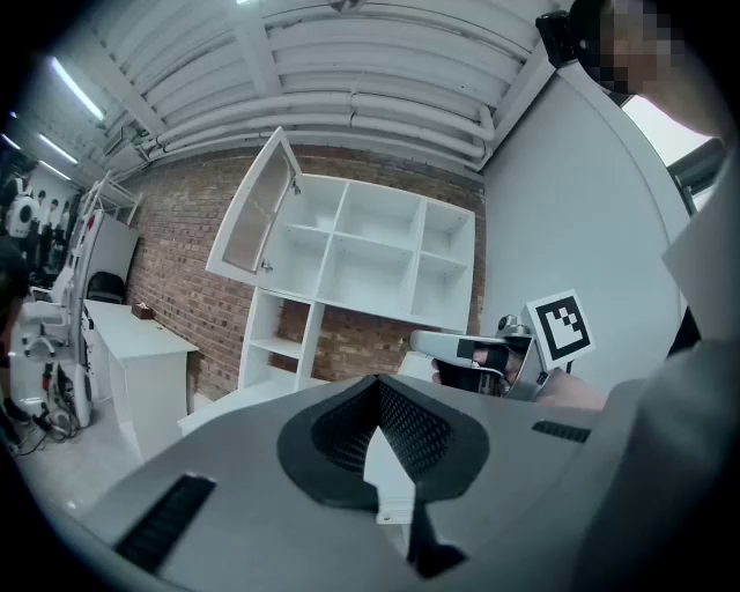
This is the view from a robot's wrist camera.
Operator: What's the distance from my viewpoint to the spot at (242, 343) in metres?
Robot: 0.959 m
Operator: So how far away from us is the door located at (256, 208) in this picture in metres?
Robot: 0.576 m
Operator: Is the spot at (441, 355) in excess of 0.4 m from the lens? True or false?
Robot: False
Operator: Depth estimate for the spot at (412, 330), please. Give it in metres.
Robot: 1.034 m
Operator: Guess how far the spot at (330, 282) is from the lens. Give it in metres.
Robot: 0.931 m
Operator: How far off is the spot at (493, 206) from whoever took this picture in metres?
Robot: 1.097 m
Operator: Is the spot at (450, 178) nearer the camera than the spot at (466, 248), or is it the reverse?
Robot: The spot at (466, 248)
Operator: Quick check: how far is the door located at (256, 208) from the spot at (493, 206) in metres?
Robot: 1.518 m
